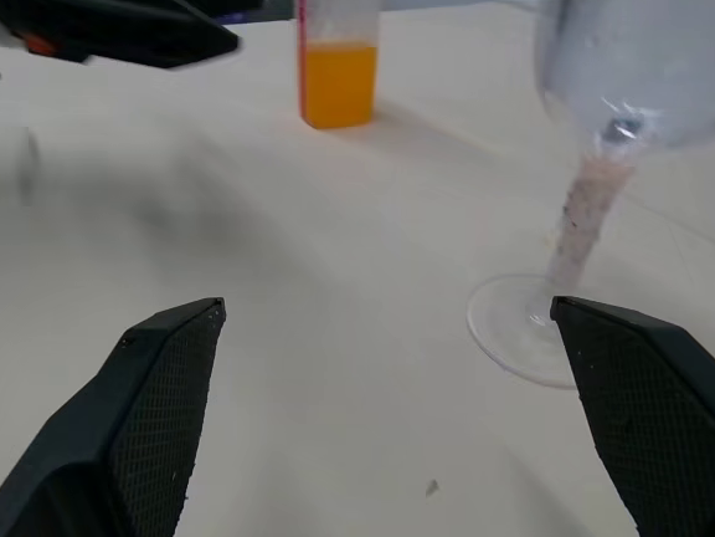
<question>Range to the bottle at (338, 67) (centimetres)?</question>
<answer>35.4 cm</answer>
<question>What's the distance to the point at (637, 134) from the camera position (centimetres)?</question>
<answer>14.2 cm</answer>
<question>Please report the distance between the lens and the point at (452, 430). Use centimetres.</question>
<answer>17.2 cm</answer>
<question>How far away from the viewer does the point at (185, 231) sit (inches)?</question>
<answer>10.1 in</answer>
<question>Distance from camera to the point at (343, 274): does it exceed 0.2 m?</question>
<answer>Yes</answer>
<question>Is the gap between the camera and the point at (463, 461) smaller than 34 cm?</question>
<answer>Yes</answer>
